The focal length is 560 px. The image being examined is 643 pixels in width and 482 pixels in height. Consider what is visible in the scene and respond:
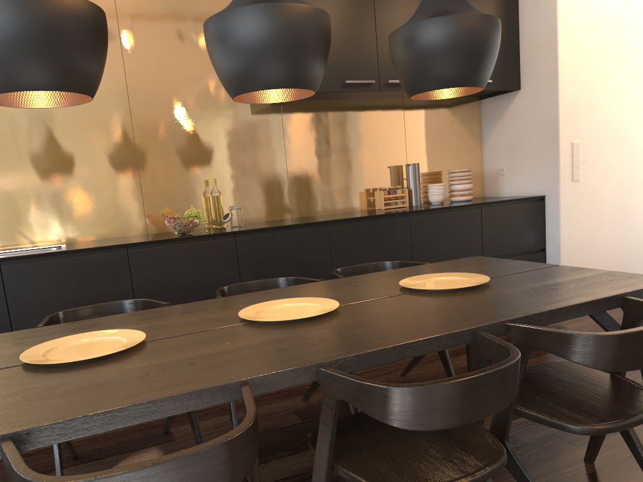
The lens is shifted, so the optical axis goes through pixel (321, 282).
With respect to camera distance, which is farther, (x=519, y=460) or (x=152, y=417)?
(x=519, y=460)

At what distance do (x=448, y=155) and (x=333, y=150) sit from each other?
1101 mm

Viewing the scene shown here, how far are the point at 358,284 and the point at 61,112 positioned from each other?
2.39 m

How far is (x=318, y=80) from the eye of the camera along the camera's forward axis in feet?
5.84

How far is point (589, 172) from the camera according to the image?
4345mm

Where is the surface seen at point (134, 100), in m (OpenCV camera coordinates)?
(-1.24, -1.21, 3.69)

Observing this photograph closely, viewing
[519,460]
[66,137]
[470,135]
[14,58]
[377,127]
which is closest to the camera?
[14,58]

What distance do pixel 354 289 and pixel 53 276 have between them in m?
1.72

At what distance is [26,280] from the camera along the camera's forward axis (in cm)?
292

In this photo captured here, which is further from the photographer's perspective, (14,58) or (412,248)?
(412,248)

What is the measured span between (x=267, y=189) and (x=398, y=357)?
2884 millimetres

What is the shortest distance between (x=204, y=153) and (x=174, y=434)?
6.80ft

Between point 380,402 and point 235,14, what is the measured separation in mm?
1178

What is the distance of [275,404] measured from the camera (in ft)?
9.60

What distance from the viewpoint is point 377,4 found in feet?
12.5

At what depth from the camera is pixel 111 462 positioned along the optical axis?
243 cm

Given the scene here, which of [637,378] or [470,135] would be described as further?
[470,135]

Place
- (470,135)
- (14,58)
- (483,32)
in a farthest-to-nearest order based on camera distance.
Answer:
(470,135), (483,32), (14,58)

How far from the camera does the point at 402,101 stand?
4.53 metres

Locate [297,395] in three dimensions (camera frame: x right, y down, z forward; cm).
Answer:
(-13, 61, 302)

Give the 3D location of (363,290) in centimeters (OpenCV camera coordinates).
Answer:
(17, 3, 224)

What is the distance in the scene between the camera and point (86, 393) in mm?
1293

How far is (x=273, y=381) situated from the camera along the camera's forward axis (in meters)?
1.33
